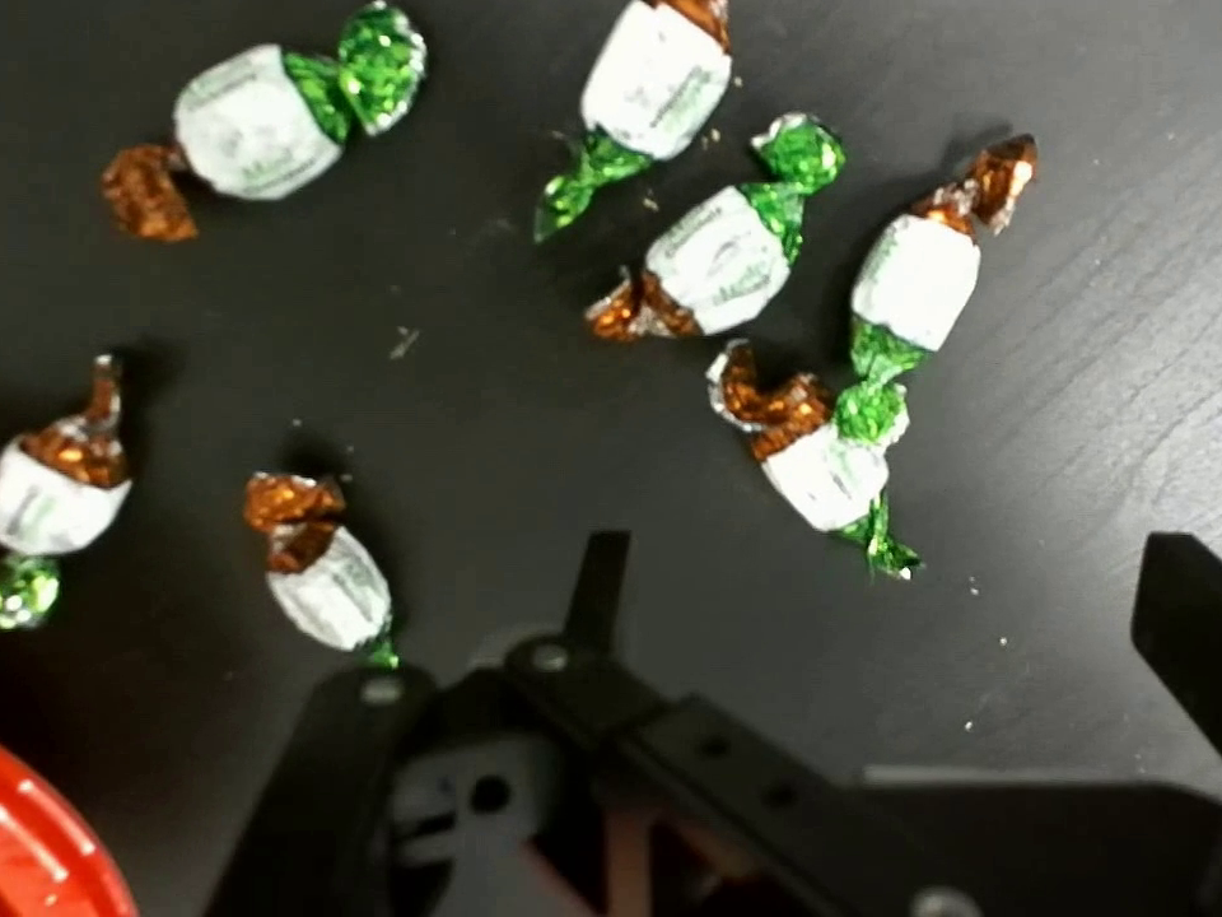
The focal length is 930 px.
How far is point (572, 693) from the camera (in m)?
0.108
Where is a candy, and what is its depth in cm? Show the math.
Location: (273, 106)
Opposite edges: (108, 201), (424, 43)
Size in pixels = sqrt((424 - 108)**2 + (201 - 43)**2) = 353 px
Actual size ~ 6.2 cm
Depth = focal length * actual size / size in pixels = 930 * 6.2 / 353 = 16.3 cm
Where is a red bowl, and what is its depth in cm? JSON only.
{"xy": [35, 867], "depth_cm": 17.5}
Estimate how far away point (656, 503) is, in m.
0.206
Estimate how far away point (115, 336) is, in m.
0.180
